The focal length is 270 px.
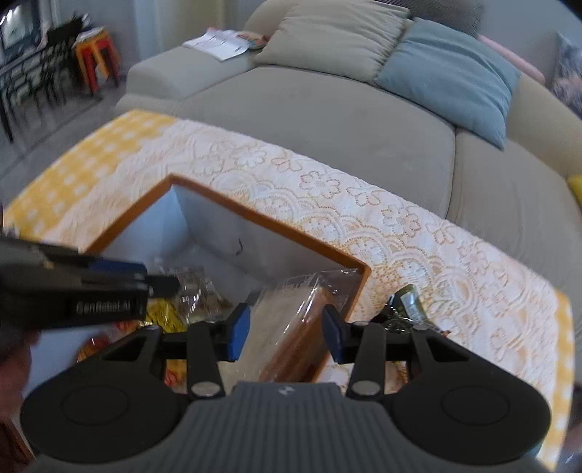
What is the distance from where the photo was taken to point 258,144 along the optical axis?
483 millimetres

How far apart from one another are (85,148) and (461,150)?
92.4cm

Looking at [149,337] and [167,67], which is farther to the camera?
[167,67]

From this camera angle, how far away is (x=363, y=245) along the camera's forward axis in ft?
1.178

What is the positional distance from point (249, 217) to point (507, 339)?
0.382 metres

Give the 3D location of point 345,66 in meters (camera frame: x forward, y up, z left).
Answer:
(0.699, 0.554, -0.180)

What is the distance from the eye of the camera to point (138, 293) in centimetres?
13.8

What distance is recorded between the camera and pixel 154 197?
9.68 inches

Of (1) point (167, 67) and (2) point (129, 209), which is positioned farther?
(1) point (167, 67)

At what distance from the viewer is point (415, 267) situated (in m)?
0.342

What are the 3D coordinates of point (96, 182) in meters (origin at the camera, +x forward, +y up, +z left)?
(0.412, 0.120, 0.361)

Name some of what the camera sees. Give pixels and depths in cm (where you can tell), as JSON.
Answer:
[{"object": "lace tablecloth", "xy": [418, 239]}, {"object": "clear wrapped packet", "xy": [284, 320]}, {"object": "grey sofa", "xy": [327, 120], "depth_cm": 56.0}, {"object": "dark small wrapper", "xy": [406, 309], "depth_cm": 28.6}]

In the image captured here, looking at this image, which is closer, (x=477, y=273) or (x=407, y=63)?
(x=477, y=273)

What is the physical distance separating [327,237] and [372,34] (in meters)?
0.793

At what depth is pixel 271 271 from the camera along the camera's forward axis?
276mm

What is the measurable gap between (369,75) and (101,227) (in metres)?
0.804

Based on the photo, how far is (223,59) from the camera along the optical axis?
2.445 feet

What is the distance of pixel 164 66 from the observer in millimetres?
661
